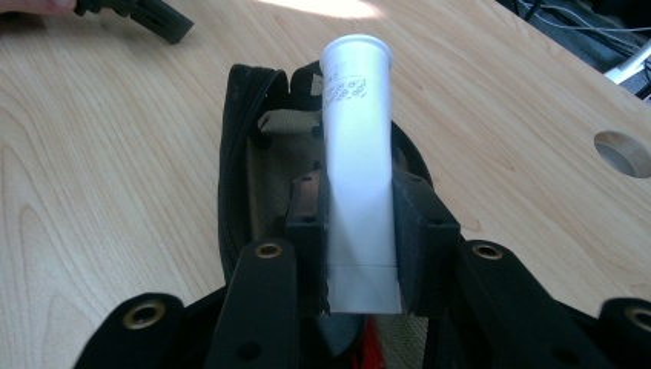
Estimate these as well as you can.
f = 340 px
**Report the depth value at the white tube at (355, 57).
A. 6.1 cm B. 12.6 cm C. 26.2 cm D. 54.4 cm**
B

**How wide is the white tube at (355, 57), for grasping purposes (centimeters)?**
1.9 cm

